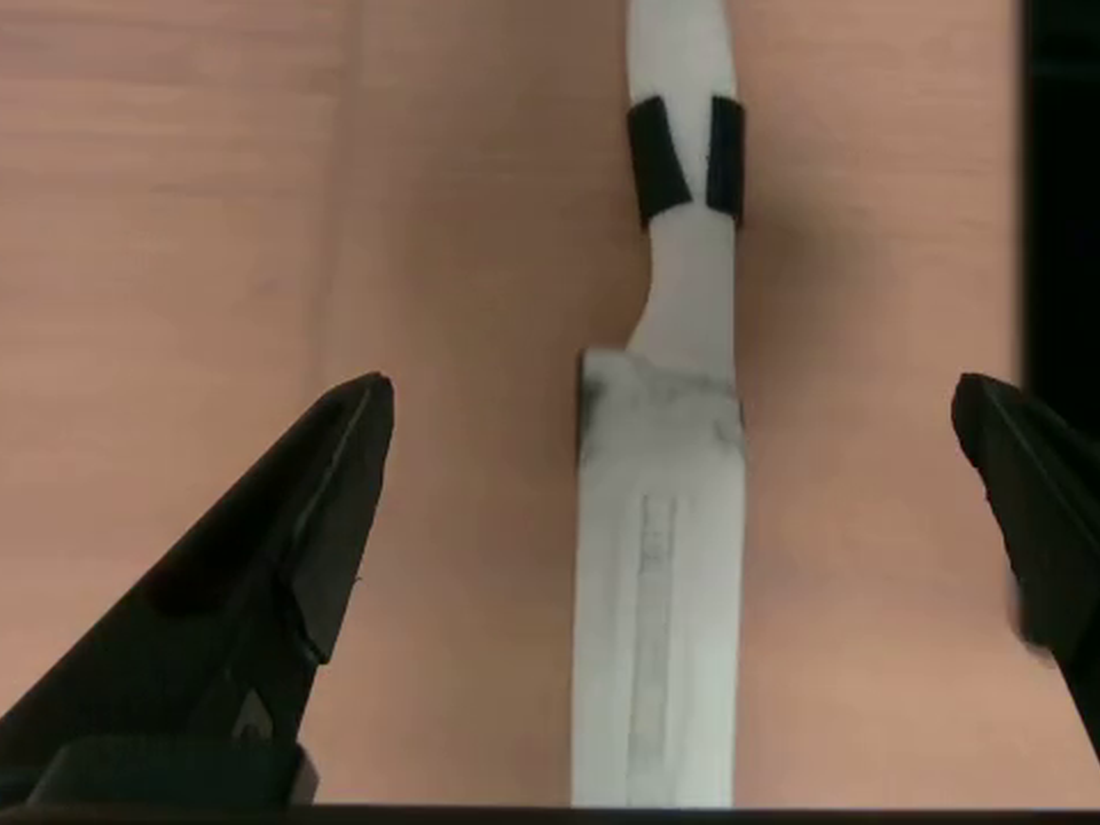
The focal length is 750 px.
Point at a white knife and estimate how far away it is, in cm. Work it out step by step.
Pixel: (658, 562)
Opposite edges: (580, 401), (738, 405)
Size in pixels = sqrt((738 - 580)**2 + (405 - 401)**2) = 158 px
Physical size ~ 4.4 cm
Depth = focal length * physical size / size in pixels = 750 * 4.4 / 158 = 20.9 cm
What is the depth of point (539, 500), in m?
0.219
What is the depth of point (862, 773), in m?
0.210
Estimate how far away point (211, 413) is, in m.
0.221
